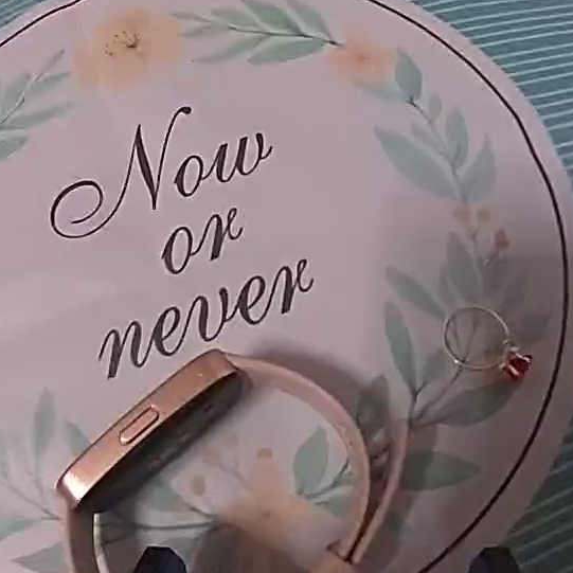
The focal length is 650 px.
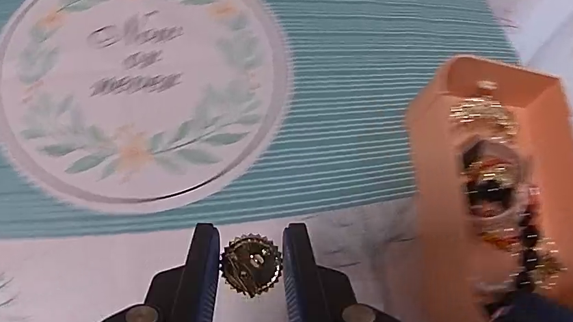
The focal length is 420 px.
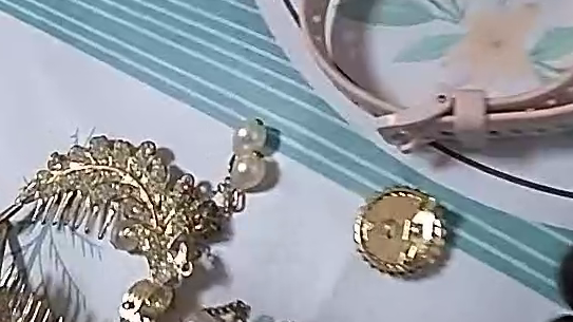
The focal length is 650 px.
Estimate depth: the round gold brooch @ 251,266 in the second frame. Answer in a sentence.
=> From the look of it, the round gold brooch @ 251,266 in the second frame is 12.1 centimetres from the camera.
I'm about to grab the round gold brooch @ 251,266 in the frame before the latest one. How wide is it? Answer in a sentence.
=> To fit around the round gold brooch @ 251,266 in the frame before the latest one, the fingers should spread 1.9 centimetres.
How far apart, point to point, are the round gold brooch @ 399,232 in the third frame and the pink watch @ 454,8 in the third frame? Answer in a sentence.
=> The Euclidean distance from the round gold brooch @ 399,232 in the third frame to the pink watch @ 454,8 in the third frame measures 5.5 centimetres.
